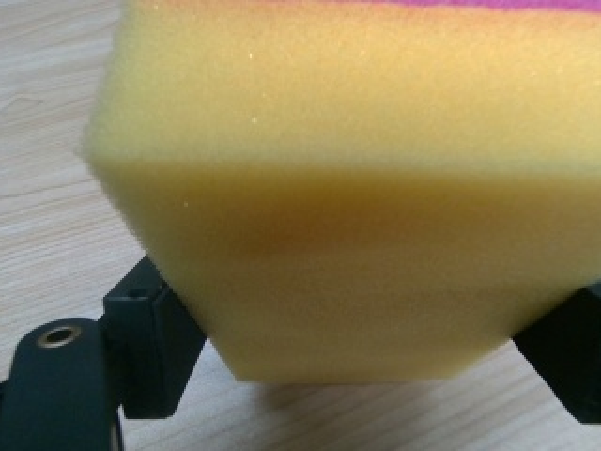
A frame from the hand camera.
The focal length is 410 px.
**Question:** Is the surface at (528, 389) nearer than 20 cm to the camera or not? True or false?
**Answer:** true

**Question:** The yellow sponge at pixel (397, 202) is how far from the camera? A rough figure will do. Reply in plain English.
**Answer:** 4 cm from the camera.

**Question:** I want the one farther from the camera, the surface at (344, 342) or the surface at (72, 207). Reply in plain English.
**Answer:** The surface at (72, 207) is the farther one.

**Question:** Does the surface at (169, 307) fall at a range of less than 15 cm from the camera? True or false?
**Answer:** true

